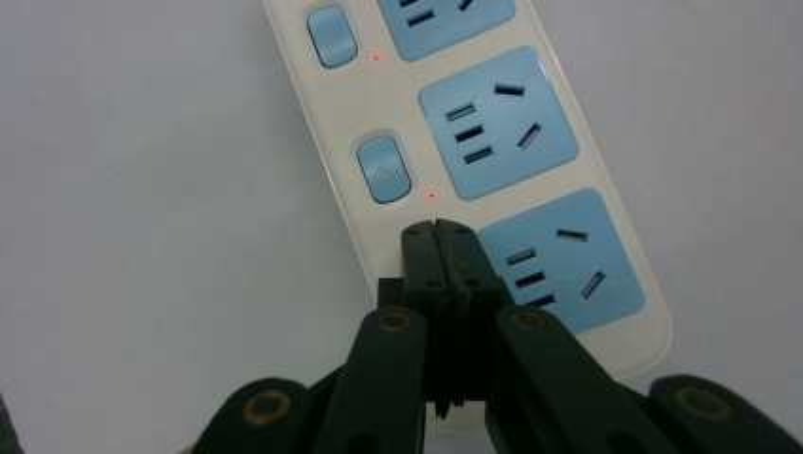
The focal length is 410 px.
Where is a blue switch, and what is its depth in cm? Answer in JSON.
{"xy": [383, 169], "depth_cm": 11.6}
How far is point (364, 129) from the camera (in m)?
0.116
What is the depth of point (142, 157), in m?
0.154
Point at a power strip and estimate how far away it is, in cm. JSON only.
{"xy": [493, 142], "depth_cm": 11.3}
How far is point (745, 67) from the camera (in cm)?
13.5
